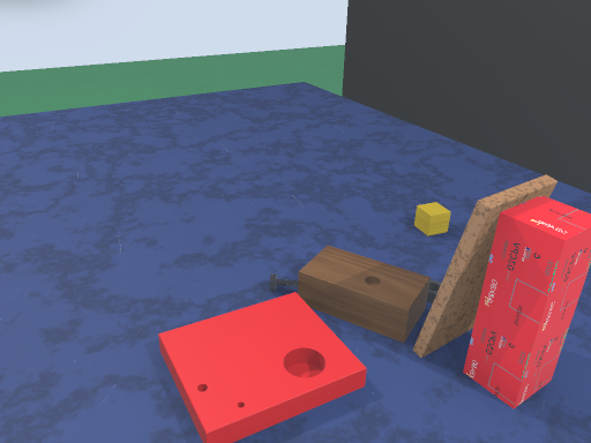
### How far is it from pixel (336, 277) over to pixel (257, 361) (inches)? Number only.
4.0

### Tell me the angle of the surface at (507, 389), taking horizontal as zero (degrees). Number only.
90

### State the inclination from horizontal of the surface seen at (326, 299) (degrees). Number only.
90

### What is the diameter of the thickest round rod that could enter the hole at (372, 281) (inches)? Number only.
0.5

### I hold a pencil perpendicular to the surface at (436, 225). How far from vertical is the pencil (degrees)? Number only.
90

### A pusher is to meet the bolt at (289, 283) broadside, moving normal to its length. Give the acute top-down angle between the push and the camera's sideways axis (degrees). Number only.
87

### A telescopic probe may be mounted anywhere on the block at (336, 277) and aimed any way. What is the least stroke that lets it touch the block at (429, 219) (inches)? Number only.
4.8

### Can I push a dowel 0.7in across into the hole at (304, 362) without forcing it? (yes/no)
yes

